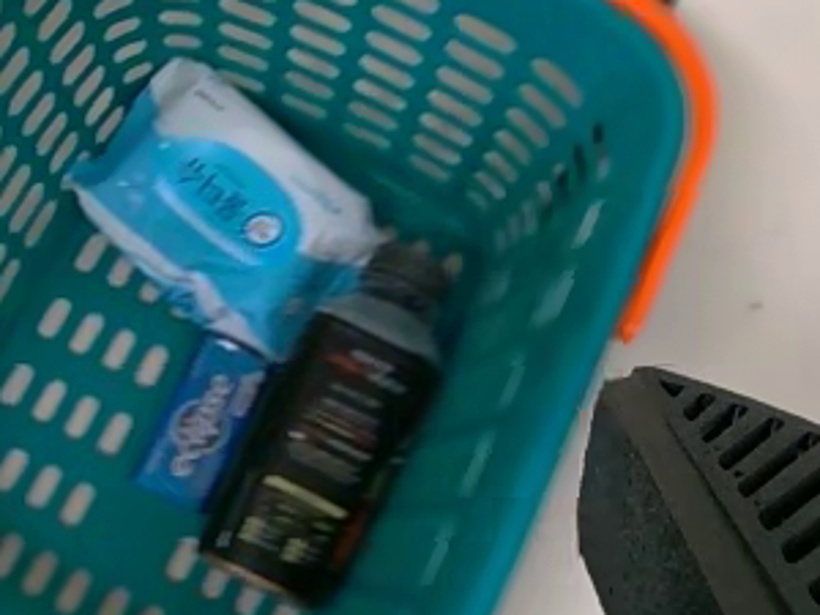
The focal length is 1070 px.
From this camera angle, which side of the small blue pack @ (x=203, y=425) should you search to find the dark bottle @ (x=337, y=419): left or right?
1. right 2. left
1.
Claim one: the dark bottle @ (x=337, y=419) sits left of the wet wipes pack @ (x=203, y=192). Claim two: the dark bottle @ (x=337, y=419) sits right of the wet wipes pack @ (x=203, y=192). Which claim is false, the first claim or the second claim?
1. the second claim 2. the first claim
2.
